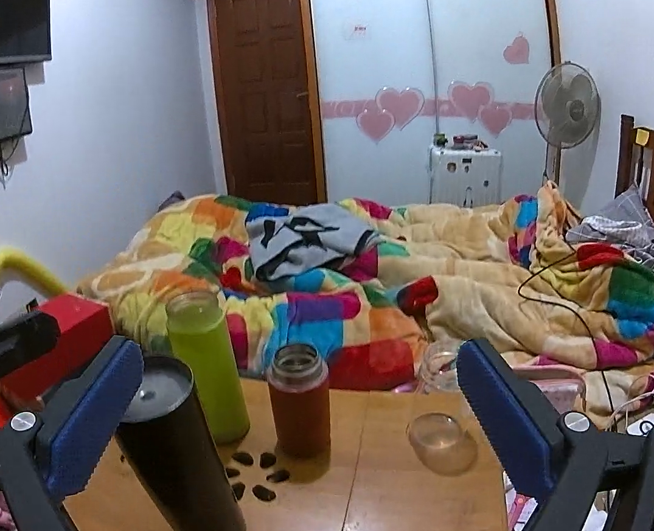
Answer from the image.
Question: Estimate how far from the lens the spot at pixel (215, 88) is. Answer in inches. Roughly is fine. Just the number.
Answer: 105

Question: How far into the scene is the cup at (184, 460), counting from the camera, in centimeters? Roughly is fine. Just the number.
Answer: 19

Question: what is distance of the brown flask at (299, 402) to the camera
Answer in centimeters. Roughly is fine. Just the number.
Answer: 35

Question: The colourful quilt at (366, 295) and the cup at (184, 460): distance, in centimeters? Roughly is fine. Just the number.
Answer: 60

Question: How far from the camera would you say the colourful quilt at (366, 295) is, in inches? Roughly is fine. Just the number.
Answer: 30

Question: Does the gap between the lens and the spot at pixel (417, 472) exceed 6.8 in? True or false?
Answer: True

